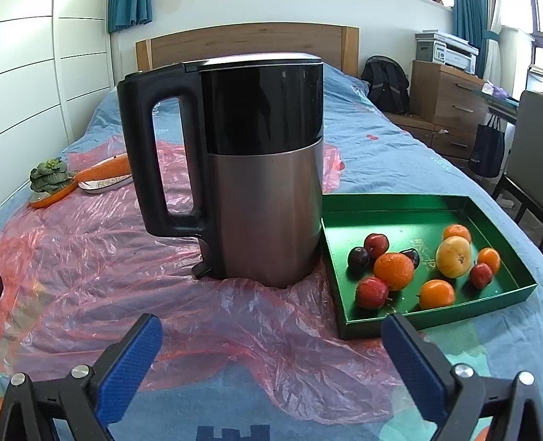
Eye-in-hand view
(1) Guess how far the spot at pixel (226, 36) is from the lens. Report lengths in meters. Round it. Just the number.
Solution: 1.45
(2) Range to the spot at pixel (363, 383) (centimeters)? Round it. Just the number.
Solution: 18
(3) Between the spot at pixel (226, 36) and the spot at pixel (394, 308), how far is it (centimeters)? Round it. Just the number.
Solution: 186
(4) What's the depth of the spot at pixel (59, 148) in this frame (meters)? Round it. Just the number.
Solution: 1.11
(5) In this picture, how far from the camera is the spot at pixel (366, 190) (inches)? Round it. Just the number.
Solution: 18
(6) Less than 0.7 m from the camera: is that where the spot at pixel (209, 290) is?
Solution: Yes.
